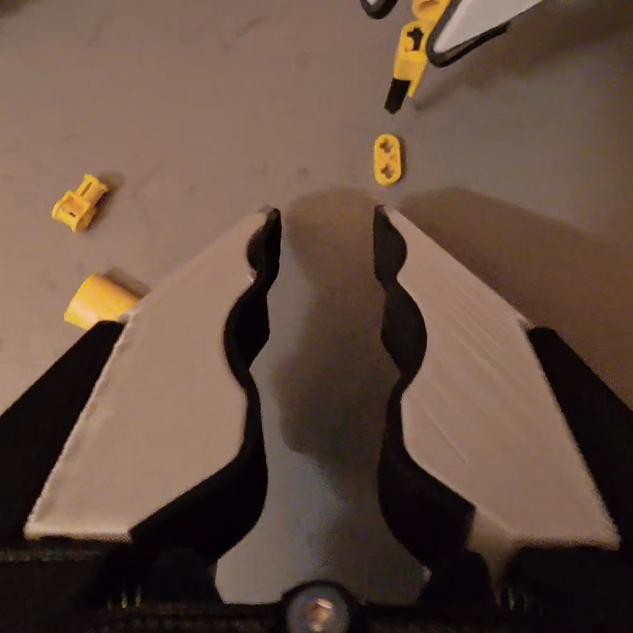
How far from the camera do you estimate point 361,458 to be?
0.158 meters

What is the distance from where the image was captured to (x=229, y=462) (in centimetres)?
7.3

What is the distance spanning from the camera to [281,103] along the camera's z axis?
16.5 cm

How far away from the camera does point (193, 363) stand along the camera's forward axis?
0.088 m

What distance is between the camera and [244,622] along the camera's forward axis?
0.179ft

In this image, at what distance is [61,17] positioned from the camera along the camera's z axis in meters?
0.162

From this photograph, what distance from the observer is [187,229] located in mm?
160

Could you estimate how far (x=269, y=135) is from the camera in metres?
0.164
